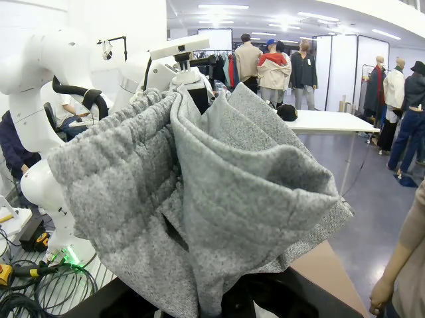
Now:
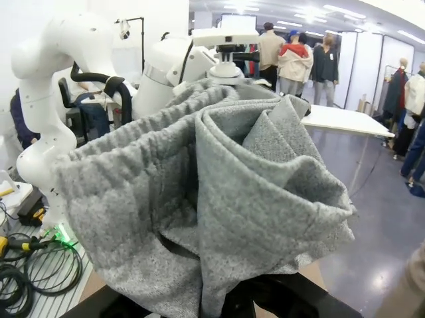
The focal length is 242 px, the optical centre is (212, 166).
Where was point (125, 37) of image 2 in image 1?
[108, 57]
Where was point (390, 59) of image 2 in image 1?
[367, 58]
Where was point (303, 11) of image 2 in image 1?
[277, 20]
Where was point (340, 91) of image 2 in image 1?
[320, 95]
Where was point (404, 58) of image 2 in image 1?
[379, 56]
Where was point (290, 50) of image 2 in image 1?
[268, 60]
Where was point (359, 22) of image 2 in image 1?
[333, 25]
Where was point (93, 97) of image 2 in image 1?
[80, 120]
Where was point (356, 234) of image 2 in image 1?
[354, 228]
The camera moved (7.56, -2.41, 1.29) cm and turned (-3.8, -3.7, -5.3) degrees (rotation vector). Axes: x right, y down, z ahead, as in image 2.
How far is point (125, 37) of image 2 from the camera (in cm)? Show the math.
Match in image 1: (108, 57)
Lens distortion: too large to triangulate
Estimated depth ≈ 211.7 cm
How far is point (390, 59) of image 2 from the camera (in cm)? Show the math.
Match in image 1: (367, 58)
Lens distortion: too large to triangulate
Estimated depth ≈ 374.8 cm
